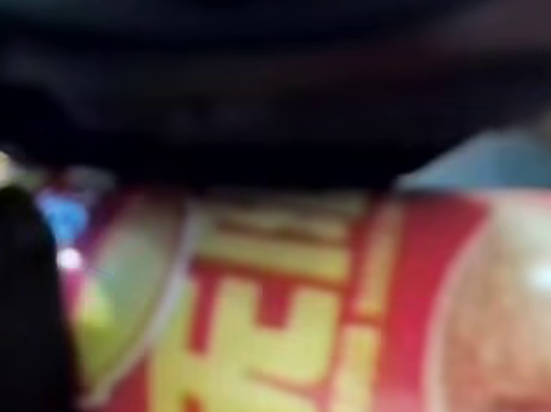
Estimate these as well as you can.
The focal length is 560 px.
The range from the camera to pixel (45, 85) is 57 millimeters.
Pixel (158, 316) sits 81 millimeters from the camera.
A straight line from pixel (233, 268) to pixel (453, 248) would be 31 millimeters long.
